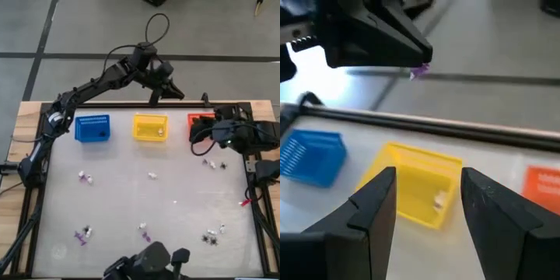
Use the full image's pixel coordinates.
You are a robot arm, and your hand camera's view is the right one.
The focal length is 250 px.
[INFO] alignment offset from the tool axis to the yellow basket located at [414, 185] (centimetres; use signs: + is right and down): [-0.4, 17.9]
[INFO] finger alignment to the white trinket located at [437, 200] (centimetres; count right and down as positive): [3.3, 18.0]
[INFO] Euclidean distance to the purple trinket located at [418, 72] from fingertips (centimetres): 9.8
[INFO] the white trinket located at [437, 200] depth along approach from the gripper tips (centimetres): 25.1
